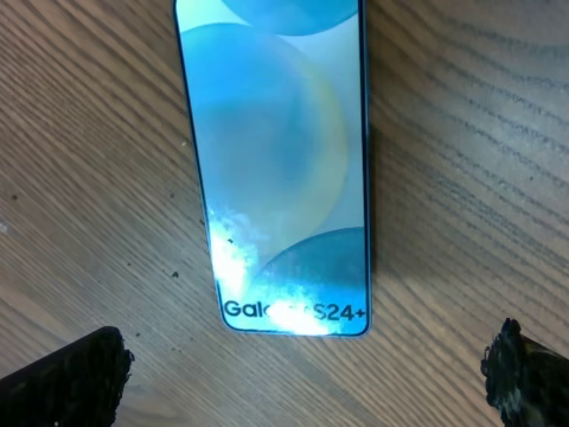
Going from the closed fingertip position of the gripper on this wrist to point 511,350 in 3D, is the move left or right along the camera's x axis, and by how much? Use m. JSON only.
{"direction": "right", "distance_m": 0.047}

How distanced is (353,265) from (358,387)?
8.0cm

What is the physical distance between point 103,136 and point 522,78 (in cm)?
18.4

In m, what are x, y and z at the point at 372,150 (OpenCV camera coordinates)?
(0.038, -0.027, 0.162)

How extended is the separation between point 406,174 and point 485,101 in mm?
42

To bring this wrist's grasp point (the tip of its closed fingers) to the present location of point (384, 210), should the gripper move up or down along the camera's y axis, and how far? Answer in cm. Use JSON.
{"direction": "up", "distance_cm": 3.5}

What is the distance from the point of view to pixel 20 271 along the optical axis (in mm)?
228

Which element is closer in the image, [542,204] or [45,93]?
[542,204]

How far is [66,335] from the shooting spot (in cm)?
23.7

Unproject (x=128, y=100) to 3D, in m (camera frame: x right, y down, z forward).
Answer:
(-0.070, -0.051, 0.180)

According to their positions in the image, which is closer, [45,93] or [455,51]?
[455,51]

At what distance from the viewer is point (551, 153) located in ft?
0.483

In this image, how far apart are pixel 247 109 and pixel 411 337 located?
0.440ft

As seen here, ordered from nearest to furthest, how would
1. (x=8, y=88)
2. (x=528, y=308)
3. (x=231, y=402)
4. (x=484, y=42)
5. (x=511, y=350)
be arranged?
(x=511, y=350), (x=484, y=42), (x=528, y=308), (x=8, y=88), (x=231, y=402)

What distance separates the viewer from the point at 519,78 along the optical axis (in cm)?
14.2

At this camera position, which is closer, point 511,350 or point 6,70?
point 511,350

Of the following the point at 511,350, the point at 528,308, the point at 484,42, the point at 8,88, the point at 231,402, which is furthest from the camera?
the point at 231,402

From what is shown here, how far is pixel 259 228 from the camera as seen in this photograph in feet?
0.577

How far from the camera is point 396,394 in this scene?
0.662 ft

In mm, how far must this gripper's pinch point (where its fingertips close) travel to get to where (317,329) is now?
95

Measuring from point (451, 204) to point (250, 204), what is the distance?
0.088m

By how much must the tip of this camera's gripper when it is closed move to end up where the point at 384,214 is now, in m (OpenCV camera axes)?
(0.039, -0.034, 0.075)

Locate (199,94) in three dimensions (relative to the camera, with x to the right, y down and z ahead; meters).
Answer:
(-0.035, -0.049, 0.162)

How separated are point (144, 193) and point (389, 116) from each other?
0.122 metres

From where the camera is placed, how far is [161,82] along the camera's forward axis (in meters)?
0.173

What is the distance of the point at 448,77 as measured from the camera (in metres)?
0.148

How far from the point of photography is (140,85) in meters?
0.176
